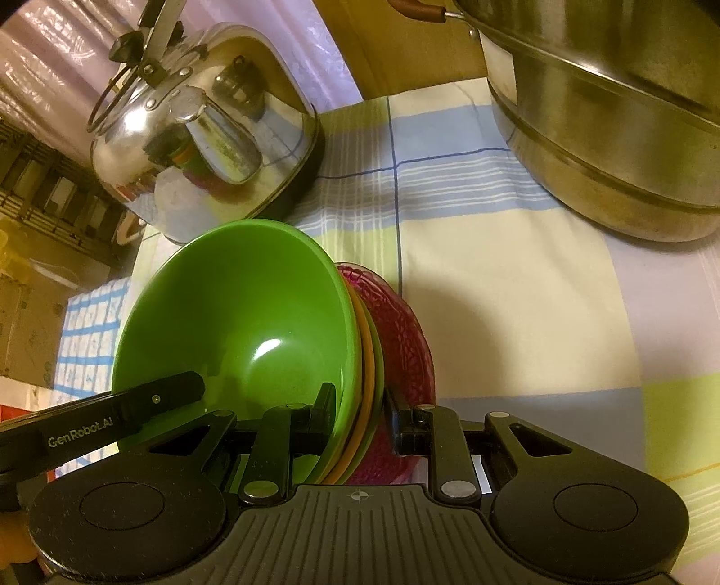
Operator: From this vantage point, how far off is the spot at (206, 344), in cm?
Robot: 18.6 cm.
Operator: which is nearer, the spot at (486, 433) or the spot at (162, 317)
Robot: The spot at (486, 433).
Operator: Check which of the spot at (243, 326) and the spot at (105, 228) is farther from the camera.
Robot: The spot at (105, 228).
Operator: Which is the more distant of the spot at (125, 224) and the spot at (421, 381)?
Robot: The spot at (125, 224).
Operator: Distance of the spot at (243, 326) relative to the spot at (206, 344), in cm?
Robot: 2.6 cm.
Operator: Kindly provide the distance between the spot at (105, 228) and the spot at (421, 381). In cm, please.
Robot: 219.7 cm.
